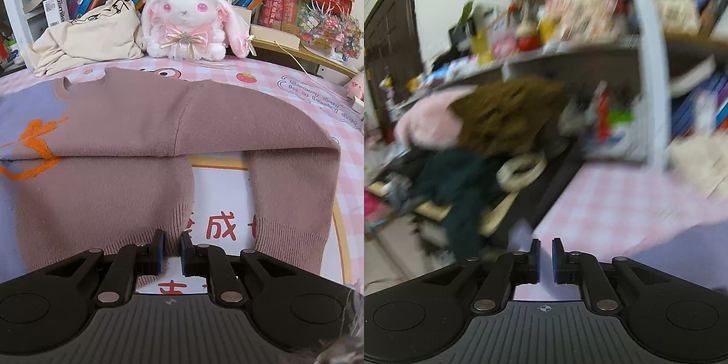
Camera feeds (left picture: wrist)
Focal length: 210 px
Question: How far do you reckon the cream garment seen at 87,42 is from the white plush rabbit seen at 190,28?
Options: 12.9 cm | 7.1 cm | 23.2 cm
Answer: 23.2 cm

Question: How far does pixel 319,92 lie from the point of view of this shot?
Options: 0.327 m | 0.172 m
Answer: 0.327 m

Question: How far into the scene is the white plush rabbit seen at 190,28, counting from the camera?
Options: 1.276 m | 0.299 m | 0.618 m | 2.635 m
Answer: 0.299 m

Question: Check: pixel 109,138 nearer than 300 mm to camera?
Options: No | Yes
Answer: Yes

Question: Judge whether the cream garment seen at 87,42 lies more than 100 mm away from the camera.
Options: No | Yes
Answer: Yes

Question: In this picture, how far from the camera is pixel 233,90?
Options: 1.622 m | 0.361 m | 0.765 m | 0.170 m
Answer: 0.170 m

